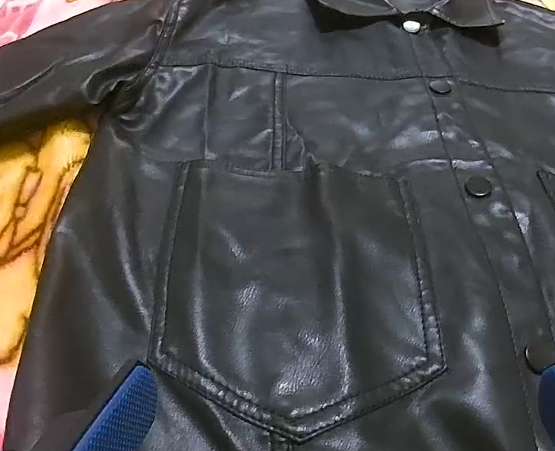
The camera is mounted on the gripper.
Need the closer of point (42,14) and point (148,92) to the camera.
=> Point (148,92).
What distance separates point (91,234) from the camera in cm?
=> 22.1 centimetres.
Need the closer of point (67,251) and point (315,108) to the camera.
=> Point (67,251).
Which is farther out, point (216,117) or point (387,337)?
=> Point (216,117).
